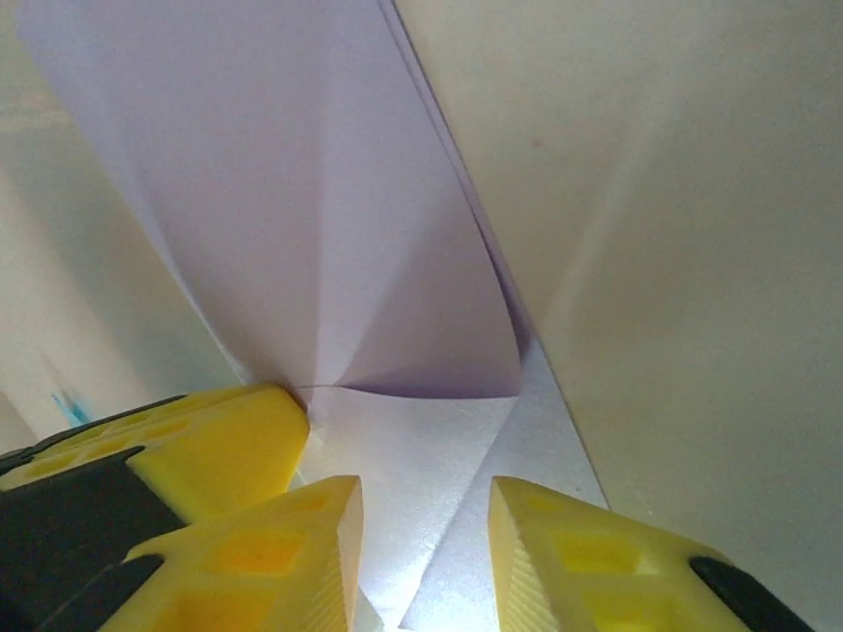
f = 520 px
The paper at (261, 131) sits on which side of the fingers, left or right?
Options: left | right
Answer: left
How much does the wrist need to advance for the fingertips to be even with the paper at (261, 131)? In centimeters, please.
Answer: 2.8 cm
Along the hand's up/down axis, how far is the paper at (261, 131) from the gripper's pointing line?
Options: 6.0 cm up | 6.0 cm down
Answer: 6.0 cm up
